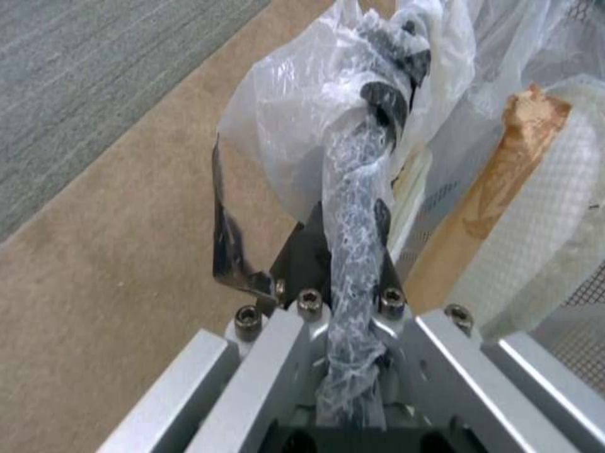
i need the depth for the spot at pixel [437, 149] ~6.4 inches.
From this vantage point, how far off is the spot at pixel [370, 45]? ~5.0 inches.
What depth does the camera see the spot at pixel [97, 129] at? ~19.9 inches.
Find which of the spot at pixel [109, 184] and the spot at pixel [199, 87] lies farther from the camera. The spot at pixel [199, 87].
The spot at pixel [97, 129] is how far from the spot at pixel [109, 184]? ~3.8 inches.
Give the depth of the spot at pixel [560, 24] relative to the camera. ~6.1 inches.
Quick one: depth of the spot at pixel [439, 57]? ~5.5 inches.
